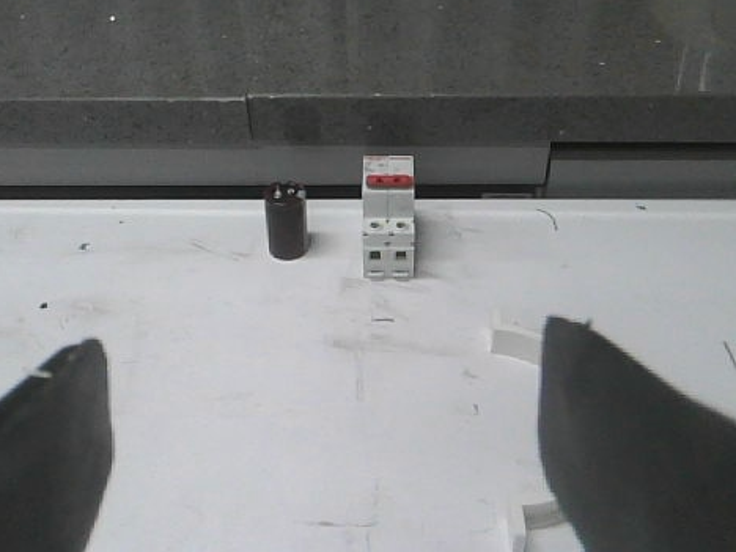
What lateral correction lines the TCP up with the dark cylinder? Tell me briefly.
For the dark cylinder: 2.8 centimetres left.
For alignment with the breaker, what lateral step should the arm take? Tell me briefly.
Around 4.3 centimetres right.
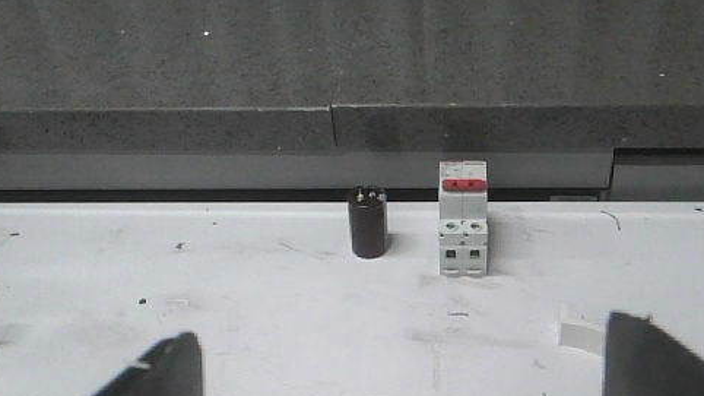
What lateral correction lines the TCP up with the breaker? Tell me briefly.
For the breaker: 4.4 centimetres right.
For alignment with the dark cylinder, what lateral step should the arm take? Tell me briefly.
Around 2.8 centimetres left.
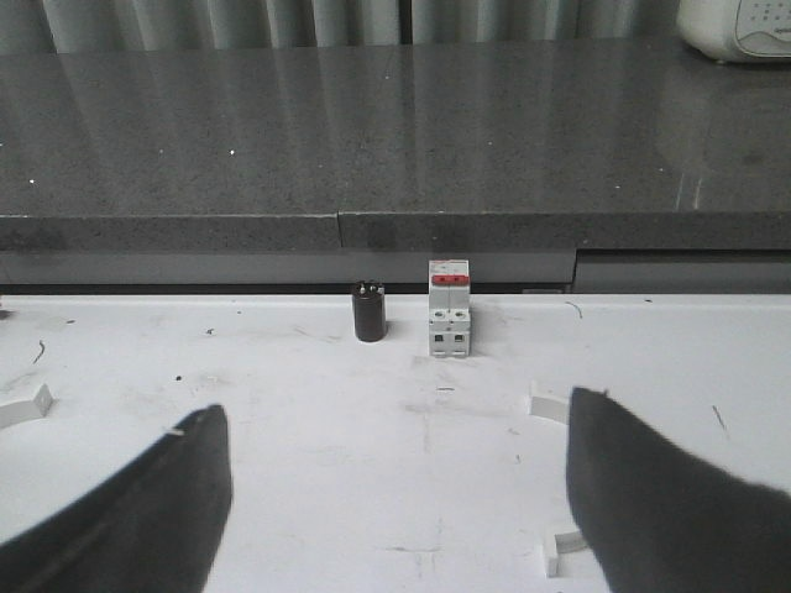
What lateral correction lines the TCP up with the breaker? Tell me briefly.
For the breaker: 4.4 centimetres right.
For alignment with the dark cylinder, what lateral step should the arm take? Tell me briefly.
Around 2.8 centimetres left.
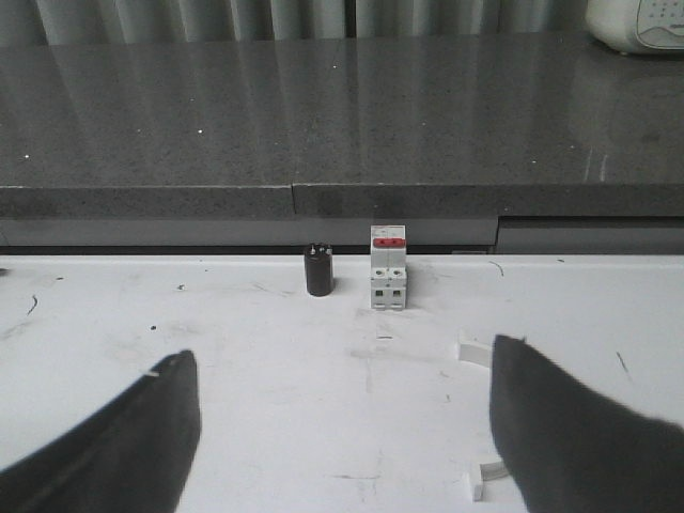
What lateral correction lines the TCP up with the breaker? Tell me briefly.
For the breaker: 4.3 centimetres right.
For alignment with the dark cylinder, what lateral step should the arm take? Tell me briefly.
Around 2.8 centimetres left.
